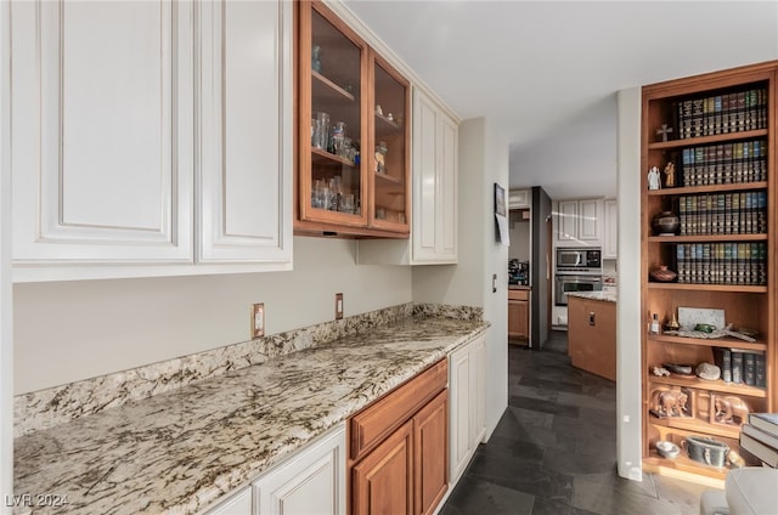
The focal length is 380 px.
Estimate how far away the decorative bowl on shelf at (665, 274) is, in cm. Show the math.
Endpoints: (649, 274), (677, 274)
Actual span ~ 17.5 cm
Span in pixels = 677 - 649 = 28 px
Depth = focal length * actual span / span in pixels = 380 * 17.5 / 28 = 237.5 cm
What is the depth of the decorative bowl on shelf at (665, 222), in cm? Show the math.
Endpoints: (651, 223), (679, 223)
Actual span ~ 17.4 cm
Span in pixels = 679 - 651 = 28 px
Depth = focal length * actual span / span in pixels = 380 * 17.4 / 28 = 236.1 cm
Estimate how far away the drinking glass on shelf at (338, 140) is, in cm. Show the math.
Endpoints: (338, 121), (338, 155)
Actual span ~ 14.8 cm
Span in pixels = 155 - 121 = 34 px
Depth = focal length * actual span / span in pixels = 380 * 14.8 / 34 = 165.4 cm
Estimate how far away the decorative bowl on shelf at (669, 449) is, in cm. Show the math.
Endpoints: (656, 449), (680, 449)
Actual span ~ 14.8 cm
Span in pixels = 680 - 656 = 24 px
Depth = focal length * actual span / span in pixels = 380 * 14.8 / 24 = 234.3 cm
